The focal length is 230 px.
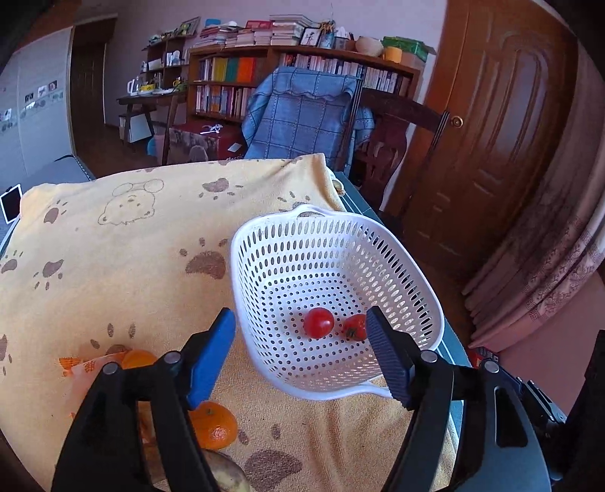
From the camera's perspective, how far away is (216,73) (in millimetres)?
1285

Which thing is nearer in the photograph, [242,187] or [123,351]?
[123,351]

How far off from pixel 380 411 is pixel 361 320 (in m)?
0.09

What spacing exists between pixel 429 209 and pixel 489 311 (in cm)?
71.3

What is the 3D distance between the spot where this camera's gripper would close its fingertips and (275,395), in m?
0.10

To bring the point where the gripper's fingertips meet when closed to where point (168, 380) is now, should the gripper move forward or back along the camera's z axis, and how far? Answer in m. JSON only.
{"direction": "back", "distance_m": 0.071}

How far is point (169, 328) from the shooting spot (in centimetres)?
18.5

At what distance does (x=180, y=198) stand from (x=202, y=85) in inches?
67.29

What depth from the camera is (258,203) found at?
1.080 ft

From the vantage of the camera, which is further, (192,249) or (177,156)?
(177,156)

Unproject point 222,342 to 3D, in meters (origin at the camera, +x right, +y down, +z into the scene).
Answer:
(-0.035, 0.042, 0.095)

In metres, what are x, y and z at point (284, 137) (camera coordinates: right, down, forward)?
(-0.080, -0.555, 1.060)

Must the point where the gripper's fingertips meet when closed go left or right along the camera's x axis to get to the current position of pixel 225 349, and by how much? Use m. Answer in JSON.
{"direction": "left", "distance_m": 0.034}

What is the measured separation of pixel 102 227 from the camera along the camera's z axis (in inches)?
9.49

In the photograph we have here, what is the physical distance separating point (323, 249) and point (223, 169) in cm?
24.5

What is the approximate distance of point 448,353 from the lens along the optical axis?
0.23 metres

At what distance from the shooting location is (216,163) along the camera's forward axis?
0.38 metres

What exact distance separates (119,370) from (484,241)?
1591 millimetres

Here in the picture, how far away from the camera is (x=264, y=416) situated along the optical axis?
15.2 centimetres

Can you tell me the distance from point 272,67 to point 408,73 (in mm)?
755

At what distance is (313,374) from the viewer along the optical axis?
18.5 centimetres

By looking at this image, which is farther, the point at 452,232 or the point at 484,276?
the point at 452,232

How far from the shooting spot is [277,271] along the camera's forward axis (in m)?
0.24

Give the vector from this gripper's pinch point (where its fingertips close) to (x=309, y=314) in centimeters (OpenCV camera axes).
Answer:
(0.8, 2.4, 7.6)

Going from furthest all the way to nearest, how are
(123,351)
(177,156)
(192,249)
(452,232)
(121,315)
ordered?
(177,156) > (452,232) > (192,249) > (121,315) > (123,351)

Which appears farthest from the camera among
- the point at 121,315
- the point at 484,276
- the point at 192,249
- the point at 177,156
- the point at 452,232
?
the point at 177,156

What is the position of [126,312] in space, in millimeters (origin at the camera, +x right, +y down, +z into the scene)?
(-176, 63, 180)
